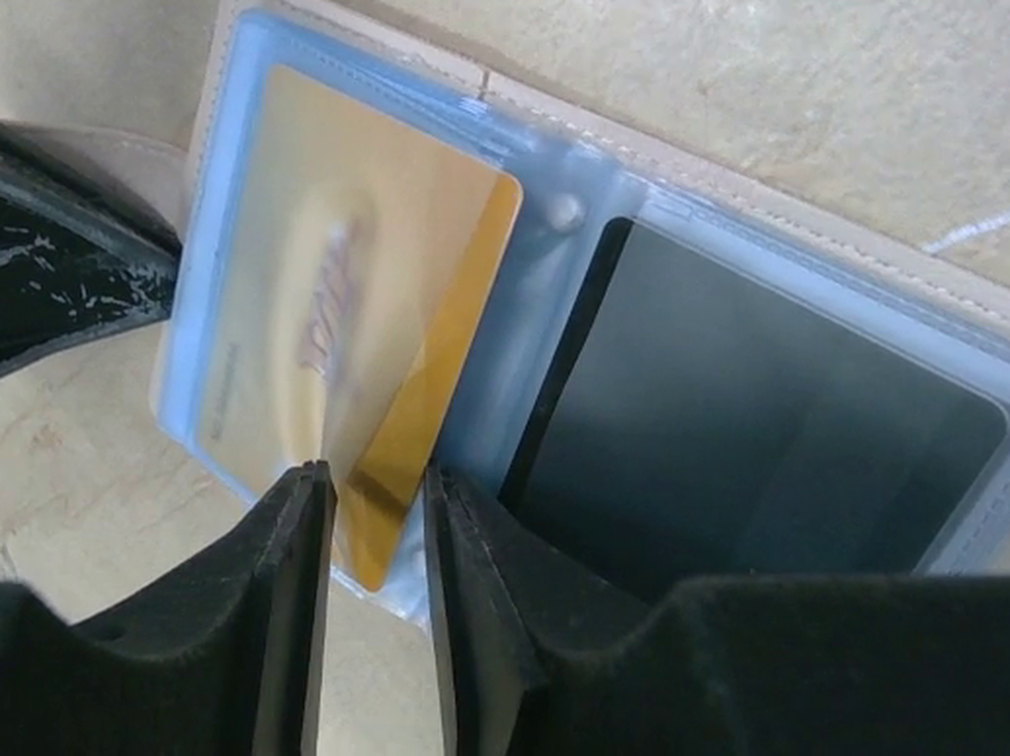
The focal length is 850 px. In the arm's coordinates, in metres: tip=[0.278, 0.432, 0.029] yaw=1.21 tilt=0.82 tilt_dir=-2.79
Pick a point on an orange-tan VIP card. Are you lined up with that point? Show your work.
Orange-tan VIP card: at (378, 213)
Where the gripper would land if it went straight down: (407, 488)
Gap right in the picture: about -0.005 m
Gap up in the picture: about 0.049 m
Picture right, in the arm's axes = (cos(yaw), sin(yaw)) = (cos(1.21), sin(1.21)) = (0.353, 0.936)
Picture up, in the arm's axes = (-sin(yaw), cos(yaw)) = (-0.936, 0.353)
Move = gap right * picture right + gap up * picture up = -0.005 * (0.353, 0.936) + 0.049 * (-0.936, 0.353) = (-0.048, 0.013) m
Target = tip + move = (0.278, 0.432) + (-0.048, 0.013) = (0.230, 0.445) m
Distance to move = sqrt((-0.048)^2 + 0.013^2) = 0.050 m
Lined up (within 0.02 m)? 0.050 >= 0.02, so no
